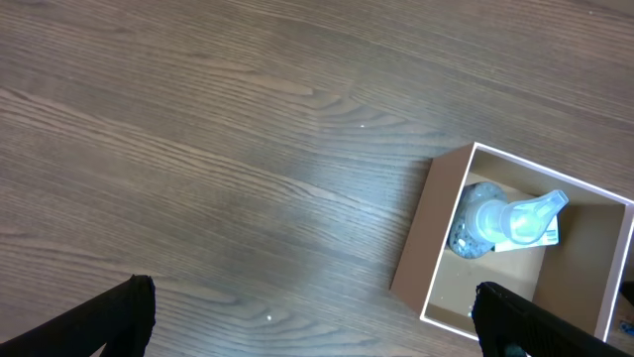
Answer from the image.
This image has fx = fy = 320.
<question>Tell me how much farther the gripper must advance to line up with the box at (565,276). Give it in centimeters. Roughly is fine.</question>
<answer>22</answer>
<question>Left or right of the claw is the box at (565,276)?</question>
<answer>right</answer>
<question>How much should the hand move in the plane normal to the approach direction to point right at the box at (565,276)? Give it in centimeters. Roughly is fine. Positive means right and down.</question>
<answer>[30, 20]</answer>
